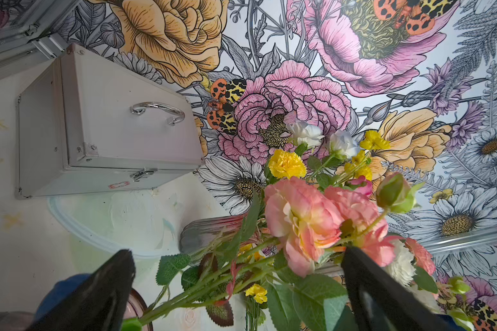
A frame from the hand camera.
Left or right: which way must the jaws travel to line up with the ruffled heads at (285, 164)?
right
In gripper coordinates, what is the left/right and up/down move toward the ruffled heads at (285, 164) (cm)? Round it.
right 8, down 12
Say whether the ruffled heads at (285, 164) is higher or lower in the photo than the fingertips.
higher
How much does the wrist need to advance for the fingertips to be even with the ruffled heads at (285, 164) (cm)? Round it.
26
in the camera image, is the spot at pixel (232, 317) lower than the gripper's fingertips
yes
